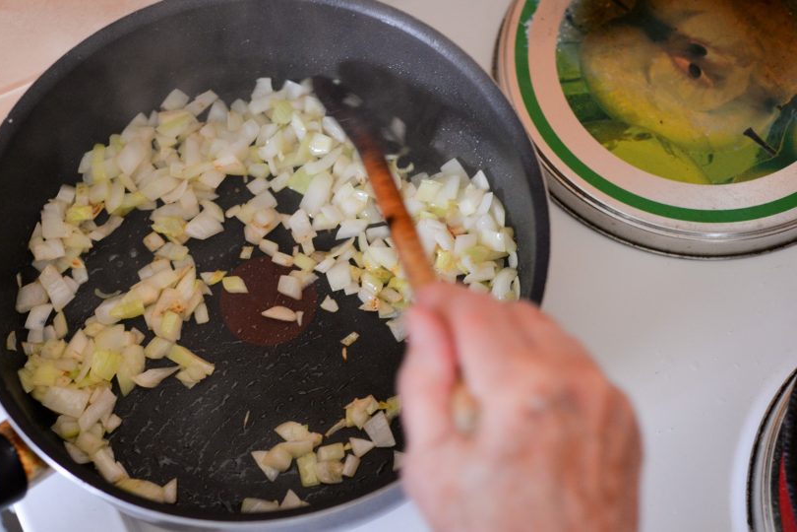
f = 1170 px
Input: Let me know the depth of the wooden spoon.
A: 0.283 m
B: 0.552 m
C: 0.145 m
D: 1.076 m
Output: B
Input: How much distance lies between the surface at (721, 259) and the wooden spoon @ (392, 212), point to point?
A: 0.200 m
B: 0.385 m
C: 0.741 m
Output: A
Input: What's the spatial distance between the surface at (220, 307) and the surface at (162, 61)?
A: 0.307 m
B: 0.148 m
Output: B
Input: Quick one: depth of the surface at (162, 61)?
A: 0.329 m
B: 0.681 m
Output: B
